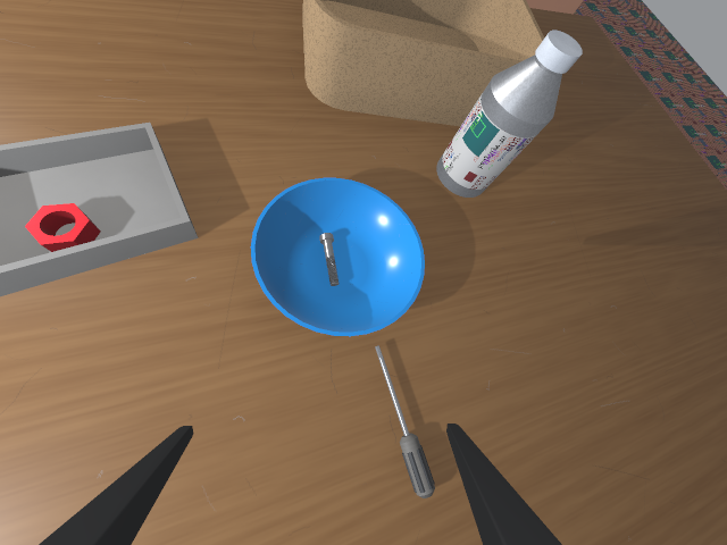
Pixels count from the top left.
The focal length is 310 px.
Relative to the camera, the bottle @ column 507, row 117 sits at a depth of 0.265 m.
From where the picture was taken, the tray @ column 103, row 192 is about 0.256 m away.
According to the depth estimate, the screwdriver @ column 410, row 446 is 0.227 m from the camera.
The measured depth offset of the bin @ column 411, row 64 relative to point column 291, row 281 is 0.060 m.
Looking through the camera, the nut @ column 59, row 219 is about 0.232 m away.
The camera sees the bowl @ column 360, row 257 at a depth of 0.289 m.
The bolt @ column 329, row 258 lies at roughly 0.271 m from the camera.
